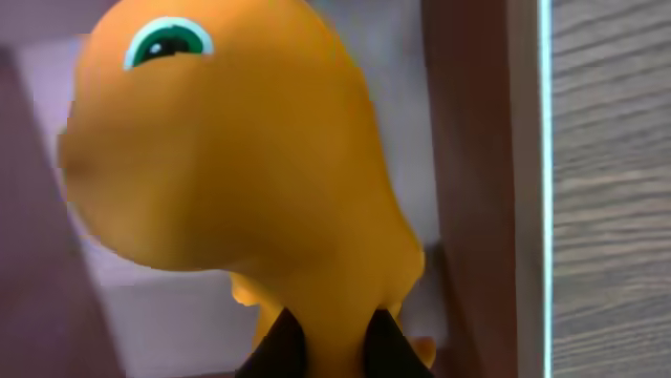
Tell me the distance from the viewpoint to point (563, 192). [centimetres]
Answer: 17.3
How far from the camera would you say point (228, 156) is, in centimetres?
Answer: 7.1
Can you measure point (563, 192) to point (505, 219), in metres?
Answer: 0.109
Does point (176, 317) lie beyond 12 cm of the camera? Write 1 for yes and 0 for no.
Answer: 1
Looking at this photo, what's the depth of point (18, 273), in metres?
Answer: 0.144
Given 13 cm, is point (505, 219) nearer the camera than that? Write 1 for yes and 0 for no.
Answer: 1
